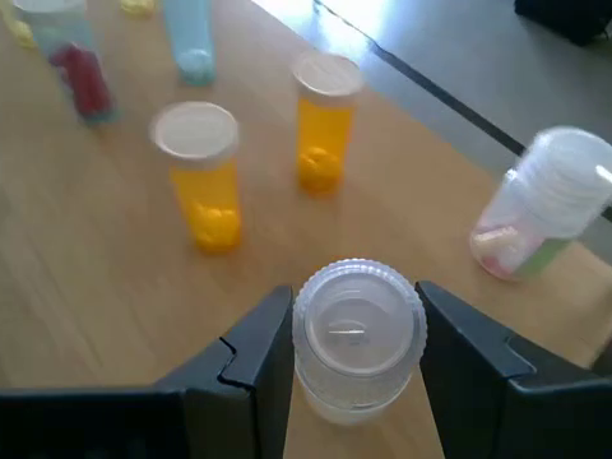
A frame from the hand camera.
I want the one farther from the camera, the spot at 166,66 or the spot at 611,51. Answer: The spot at 611,51 is farther.
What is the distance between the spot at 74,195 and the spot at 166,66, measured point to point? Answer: Around 0.10 meters.
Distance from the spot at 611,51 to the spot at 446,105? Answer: About 1.08 meters apart.
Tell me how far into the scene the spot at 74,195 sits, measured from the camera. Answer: About 0.19 meters.
